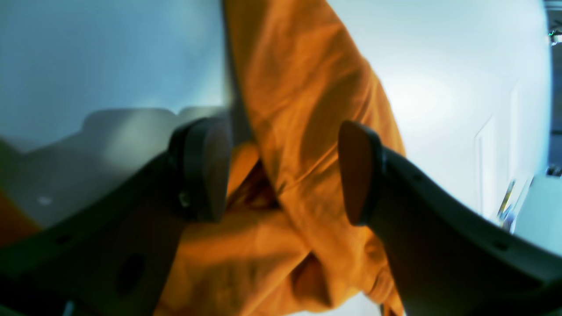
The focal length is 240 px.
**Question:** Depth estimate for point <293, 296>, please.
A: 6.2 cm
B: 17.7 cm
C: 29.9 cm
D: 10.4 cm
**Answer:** B

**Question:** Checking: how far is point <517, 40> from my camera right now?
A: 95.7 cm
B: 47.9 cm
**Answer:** B

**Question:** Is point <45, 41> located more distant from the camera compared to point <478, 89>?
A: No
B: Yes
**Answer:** A

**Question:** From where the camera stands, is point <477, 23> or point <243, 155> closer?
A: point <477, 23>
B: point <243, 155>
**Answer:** B

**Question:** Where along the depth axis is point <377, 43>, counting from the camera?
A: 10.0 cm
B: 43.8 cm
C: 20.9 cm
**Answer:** C

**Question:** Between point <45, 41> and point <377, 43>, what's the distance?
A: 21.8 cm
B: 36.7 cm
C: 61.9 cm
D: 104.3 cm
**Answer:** A

